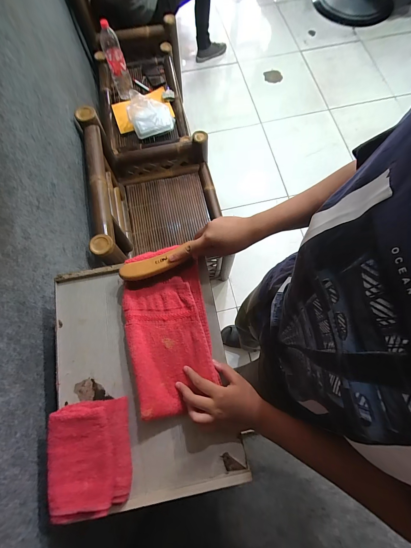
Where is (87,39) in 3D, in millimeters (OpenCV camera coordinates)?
(-581, -1152, 1222)

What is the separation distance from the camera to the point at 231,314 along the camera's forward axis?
4.452 ft

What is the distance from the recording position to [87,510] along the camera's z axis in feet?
1.172

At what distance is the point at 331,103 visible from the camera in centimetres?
166.9

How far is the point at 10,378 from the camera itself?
0.391 metres

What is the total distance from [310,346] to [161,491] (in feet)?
1.121

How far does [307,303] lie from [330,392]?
8.7 centimetres

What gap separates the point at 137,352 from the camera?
435 mm

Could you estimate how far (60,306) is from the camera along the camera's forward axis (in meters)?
0.474

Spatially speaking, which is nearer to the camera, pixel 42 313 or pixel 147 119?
pixel 42 313

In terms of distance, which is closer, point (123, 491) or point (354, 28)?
point (123, 491)

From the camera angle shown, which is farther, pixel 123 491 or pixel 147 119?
pixel 147 119

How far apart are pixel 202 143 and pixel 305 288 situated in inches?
41.23

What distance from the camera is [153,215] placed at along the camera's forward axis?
117.9cm

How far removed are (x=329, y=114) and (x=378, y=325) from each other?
195.1 cm

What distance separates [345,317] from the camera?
226 mm

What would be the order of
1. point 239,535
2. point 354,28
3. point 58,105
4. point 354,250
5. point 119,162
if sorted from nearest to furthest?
point 354,250 → point 239,535 → point 58,105 → point 119,162 → point 354,28

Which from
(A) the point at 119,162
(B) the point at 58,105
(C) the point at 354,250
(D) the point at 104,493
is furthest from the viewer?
(A) the point at 119,162

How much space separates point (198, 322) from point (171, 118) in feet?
3.572

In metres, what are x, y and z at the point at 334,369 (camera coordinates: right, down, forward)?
(0.119, 0.088, 0.235)

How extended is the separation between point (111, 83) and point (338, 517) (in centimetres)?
179.7

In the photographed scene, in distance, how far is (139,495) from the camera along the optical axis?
396mm

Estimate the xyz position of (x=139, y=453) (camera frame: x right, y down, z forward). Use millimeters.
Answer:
(-109, 296, 419)
